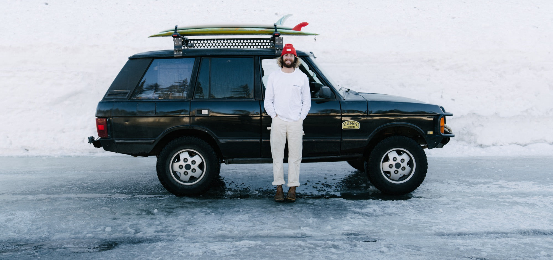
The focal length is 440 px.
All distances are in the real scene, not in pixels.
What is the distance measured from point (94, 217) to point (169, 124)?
1.42 metres

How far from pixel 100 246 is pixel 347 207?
2705mm

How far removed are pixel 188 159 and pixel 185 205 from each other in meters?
0.63

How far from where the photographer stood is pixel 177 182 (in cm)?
564

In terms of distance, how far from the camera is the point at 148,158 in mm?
8578

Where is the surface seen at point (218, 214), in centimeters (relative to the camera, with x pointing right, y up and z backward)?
(-65, -94, -495)

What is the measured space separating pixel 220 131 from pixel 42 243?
2337mm

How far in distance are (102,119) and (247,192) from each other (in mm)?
2078

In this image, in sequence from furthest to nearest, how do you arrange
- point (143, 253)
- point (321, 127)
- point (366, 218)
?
point (321, 127)
point (366, 218)
point (143, 253)

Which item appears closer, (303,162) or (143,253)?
(143,253)

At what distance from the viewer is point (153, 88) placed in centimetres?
567

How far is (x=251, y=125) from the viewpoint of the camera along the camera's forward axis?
5598 millimetres

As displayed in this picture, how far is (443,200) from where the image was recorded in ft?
18.0

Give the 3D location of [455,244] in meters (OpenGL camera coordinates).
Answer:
(1.62, -1.04, -4.00)

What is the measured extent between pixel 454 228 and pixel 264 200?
2.23 m

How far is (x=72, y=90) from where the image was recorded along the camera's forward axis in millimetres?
12281

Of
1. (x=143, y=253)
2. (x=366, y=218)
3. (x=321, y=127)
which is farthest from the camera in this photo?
(x=321, y=127)

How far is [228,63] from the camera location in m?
5.70

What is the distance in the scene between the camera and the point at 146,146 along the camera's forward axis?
18.4 feet

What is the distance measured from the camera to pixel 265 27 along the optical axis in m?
5.80

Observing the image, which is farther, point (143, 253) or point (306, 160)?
point (306, 160)

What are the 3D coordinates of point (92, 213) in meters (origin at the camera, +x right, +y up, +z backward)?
(-2.09, -0.95, -5.03)

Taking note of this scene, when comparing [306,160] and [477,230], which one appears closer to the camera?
[477,230]
